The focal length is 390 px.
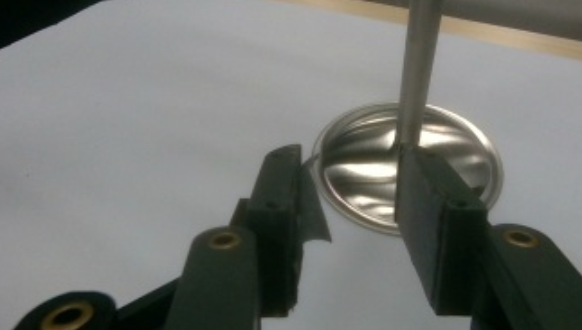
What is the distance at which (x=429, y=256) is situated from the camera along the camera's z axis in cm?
7.9

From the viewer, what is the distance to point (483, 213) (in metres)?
0.07

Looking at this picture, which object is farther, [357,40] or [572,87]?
[357,40]

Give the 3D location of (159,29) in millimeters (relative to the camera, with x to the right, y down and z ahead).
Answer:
(-168, -174, 506)

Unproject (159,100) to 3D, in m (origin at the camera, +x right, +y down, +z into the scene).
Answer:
(-0.132, -0.066, 0.400)

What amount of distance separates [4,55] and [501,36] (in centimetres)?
60.9

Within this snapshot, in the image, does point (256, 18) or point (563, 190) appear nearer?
point (563, 190)

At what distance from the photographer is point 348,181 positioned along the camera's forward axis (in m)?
0.30

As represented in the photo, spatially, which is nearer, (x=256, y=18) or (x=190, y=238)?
(x=190, y=238)

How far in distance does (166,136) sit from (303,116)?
12.5 centimetres

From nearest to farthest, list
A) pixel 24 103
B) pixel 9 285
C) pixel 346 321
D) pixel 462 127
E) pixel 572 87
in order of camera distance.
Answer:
pixel 346 321
pixel 9 285
pixel 462 127
pixel 572 87
pixel 24 103

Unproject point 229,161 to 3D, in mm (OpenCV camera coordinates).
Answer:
(-51, -3, 331)

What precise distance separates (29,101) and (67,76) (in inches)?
1.92

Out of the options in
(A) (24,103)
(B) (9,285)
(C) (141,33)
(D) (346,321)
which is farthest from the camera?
(C) (141,33)

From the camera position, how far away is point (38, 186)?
1.082ft

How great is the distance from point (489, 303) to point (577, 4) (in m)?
2.32

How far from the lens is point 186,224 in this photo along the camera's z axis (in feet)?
0.95

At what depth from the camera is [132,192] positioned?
0.32m

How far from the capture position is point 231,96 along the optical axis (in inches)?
15.50

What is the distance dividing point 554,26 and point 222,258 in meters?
2.09

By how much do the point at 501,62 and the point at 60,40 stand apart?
525 mm

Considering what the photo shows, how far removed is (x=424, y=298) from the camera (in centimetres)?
23.3

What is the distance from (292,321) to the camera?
0.764ft
